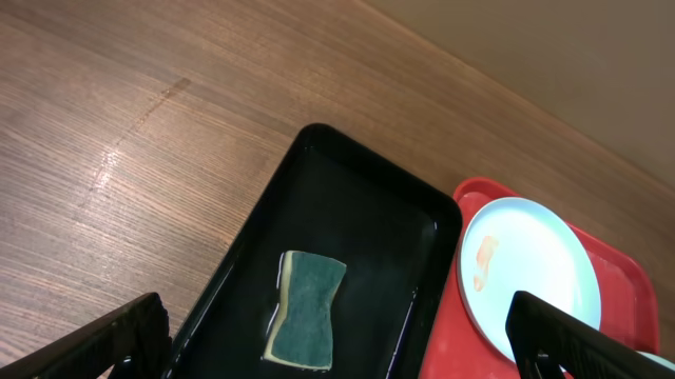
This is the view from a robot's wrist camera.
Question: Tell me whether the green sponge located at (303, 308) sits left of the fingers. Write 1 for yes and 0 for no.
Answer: 1

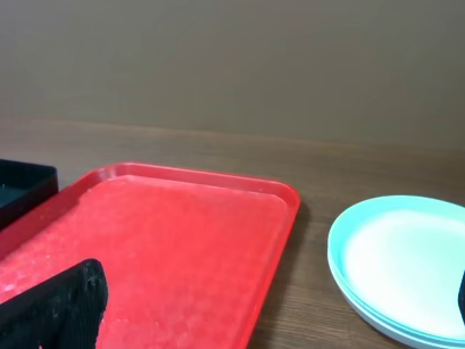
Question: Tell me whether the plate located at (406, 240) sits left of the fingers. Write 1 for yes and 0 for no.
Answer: 0

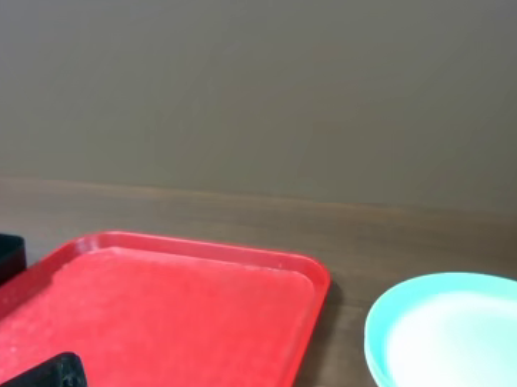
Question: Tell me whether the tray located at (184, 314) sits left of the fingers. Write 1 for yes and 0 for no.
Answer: 1

